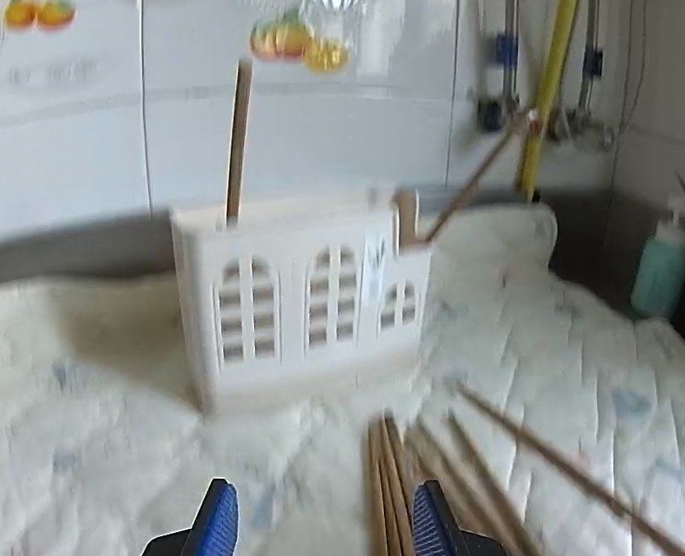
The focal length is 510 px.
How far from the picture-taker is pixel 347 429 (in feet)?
1.123

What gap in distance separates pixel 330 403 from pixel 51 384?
23.7 cm

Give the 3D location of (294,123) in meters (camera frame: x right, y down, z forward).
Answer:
(-0.046, -0.155, 0.488)

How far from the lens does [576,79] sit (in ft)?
1.885

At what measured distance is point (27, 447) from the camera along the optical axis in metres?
0.299

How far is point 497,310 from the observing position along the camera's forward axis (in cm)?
53.8

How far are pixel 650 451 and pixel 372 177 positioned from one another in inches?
15.12

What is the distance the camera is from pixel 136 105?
1.363 feet

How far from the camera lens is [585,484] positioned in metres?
0.291

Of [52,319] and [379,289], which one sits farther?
[52,319]

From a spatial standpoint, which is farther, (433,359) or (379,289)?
(433,359)

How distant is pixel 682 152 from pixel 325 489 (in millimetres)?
655

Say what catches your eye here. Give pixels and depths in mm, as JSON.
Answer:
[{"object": "quilted mat", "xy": [33, 424], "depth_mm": 322}, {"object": "white utensil holder", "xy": [304, 317], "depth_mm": 349}]

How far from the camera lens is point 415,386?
0.396m

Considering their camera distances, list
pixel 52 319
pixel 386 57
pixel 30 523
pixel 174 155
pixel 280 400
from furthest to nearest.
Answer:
1. pixel 386 57
2. pixel 174 155
3. pixel 52 319
4. pixel 280 400
5. pixel 30 523

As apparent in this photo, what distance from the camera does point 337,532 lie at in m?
0.257

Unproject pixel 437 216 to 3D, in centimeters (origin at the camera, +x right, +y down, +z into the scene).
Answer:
(10.6, -7.1, 56.6)

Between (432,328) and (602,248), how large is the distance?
39.7 centimetres
